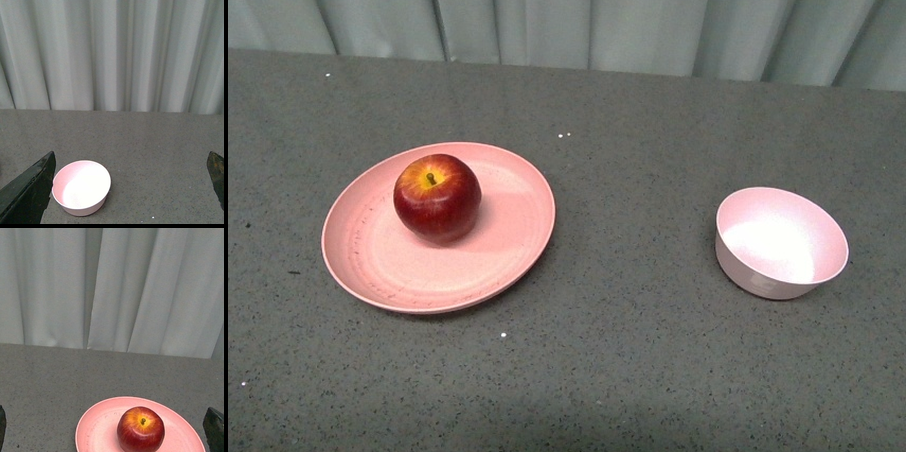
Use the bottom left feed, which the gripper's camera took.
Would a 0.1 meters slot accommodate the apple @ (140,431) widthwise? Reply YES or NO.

YES.

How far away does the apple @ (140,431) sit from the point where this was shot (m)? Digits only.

0.379

